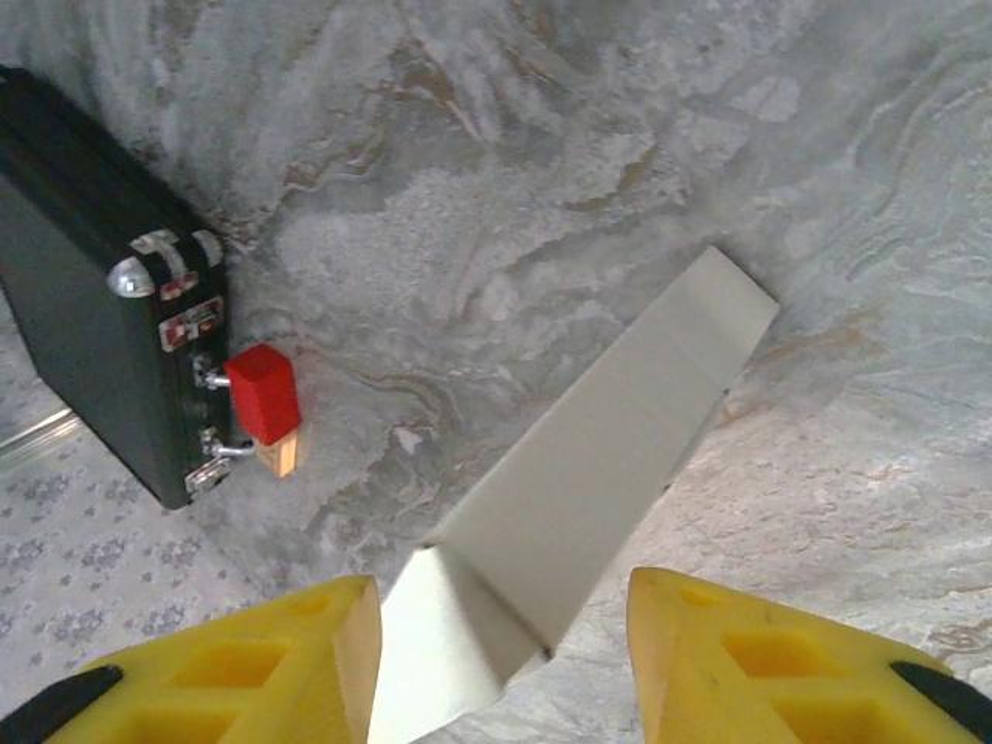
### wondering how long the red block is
Approximately 6.6 centimeters.

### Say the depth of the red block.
Approximately 37.9 centimeters.

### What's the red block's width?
Approximately 3.9 centimeters.

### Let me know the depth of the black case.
Approximately 32.0 centimeters.

